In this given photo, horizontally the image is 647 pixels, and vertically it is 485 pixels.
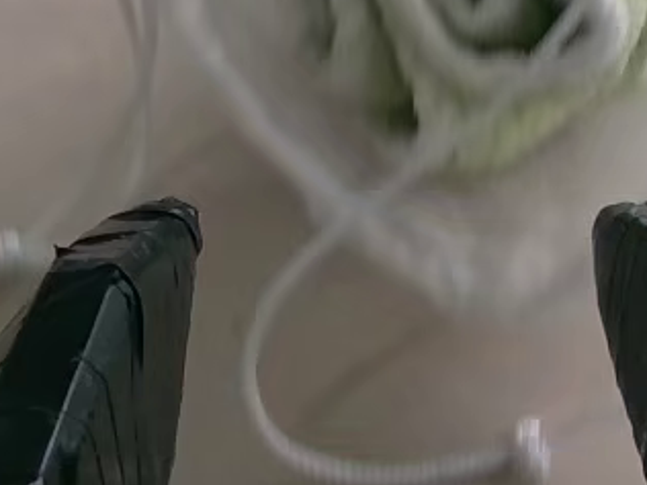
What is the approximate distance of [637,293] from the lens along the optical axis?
0.304 feet

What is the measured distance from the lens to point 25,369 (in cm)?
6.4

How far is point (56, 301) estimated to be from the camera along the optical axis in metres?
0.070

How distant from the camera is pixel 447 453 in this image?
0.540ft

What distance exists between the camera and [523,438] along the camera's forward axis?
16.7 cm

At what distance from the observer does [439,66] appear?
0.156 metres

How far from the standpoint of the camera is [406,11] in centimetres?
15.2

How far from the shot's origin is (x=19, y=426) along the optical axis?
0.196 feet

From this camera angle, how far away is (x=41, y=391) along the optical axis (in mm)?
62
